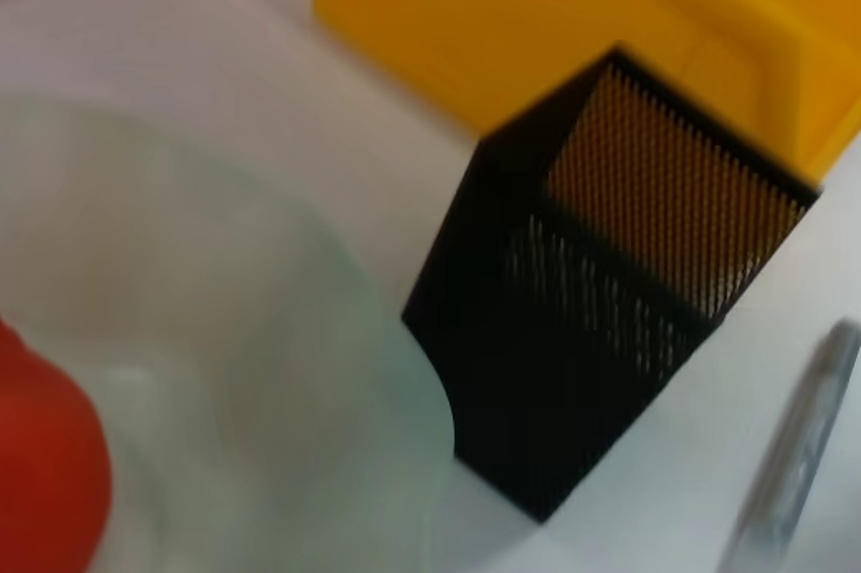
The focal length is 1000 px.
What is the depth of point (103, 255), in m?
0.29
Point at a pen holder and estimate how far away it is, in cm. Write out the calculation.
Position in the image: (546, 314)
Edge pixels: (459, 188), (683, 361)
Apparent size = √((683 - 459)² + (361 - 188)²) = 283 px
Physical size ≈ 7.0 cm
Distance from the camera = focal length × physical size / apparent size = 1000 × 7.0 / 283 = 24.7 cm
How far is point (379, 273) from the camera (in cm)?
35.8
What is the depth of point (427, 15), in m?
0.39
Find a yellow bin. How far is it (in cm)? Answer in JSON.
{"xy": [817, 20], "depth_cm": 43.5}
